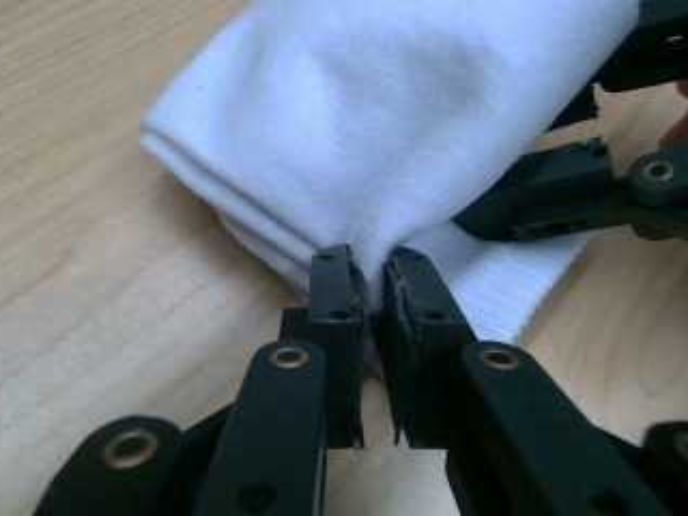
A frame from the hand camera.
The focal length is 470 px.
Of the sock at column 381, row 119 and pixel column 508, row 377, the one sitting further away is the sock at column 381, row 119.
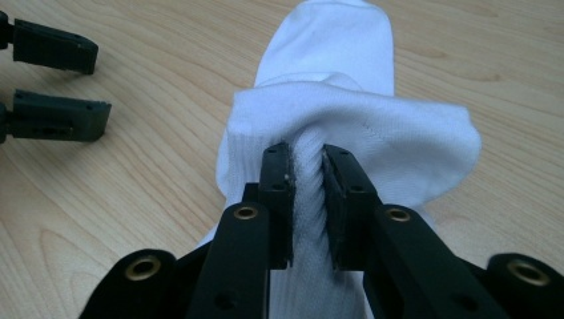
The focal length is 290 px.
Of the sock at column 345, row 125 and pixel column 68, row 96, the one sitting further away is pixel column 68, row 96.
